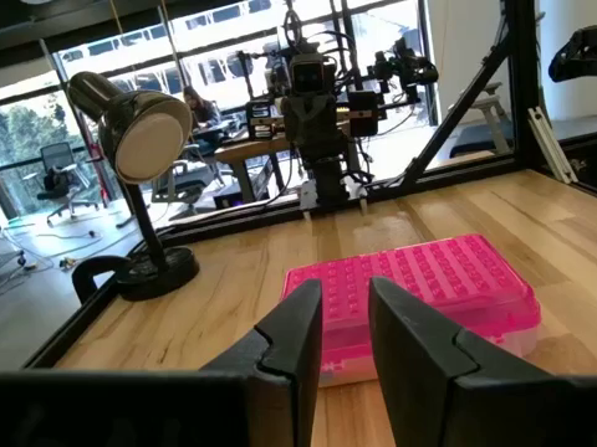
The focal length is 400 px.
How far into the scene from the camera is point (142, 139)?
499mm

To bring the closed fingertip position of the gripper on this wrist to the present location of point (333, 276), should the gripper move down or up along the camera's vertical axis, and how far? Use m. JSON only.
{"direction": "down", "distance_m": 0.030}

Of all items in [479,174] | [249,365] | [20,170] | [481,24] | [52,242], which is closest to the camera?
[249,365]

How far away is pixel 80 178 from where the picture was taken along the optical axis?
4.71 metres

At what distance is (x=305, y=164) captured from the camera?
2.430 ft

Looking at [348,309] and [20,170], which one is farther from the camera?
[20,170]

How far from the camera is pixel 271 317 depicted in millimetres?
80

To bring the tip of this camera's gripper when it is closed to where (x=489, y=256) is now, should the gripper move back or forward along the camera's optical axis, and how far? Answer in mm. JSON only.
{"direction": "forward", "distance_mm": 242}

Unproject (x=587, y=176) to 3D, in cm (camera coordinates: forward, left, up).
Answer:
(72.2, -53.3, 8.6)

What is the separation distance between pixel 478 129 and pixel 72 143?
4248 mm

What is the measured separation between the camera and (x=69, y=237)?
4.14m

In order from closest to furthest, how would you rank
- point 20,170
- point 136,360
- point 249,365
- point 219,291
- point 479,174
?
point 249,365 < point 136,360 < point 219,291 < point 479,174 < point 20,170

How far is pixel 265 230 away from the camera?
2.502ft

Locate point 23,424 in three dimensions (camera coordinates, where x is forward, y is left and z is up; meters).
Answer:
(0.036, 0.025, -0.018)

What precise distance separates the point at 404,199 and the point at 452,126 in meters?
0.15

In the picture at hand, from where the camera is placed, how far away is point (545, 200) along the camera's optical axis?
0.59 meters

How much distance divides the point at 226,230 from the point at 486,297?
1.844 feet

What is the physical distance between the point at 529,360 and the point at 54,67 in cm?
524.9

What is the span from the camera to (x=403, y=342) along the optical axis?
0.07 metres

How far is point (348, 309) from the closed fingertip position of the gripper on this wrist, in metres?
0.22

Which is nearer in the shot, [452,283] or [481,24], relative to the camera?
[452,283]

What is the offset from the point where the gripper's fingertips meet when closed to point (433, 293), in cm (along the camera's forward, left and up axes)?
(20.9, -9.5, -3.6)

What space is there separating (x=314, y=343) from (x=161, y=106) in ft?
1.59

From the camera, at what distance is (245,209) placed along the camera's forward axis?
86.1cm

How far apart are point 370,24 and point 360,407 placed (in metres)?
3.82

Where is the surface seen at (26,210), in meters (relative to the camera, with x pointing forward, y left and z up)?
(4.797, 3.195, 0.153)

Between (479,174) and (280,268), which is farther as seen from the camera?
(479,174)
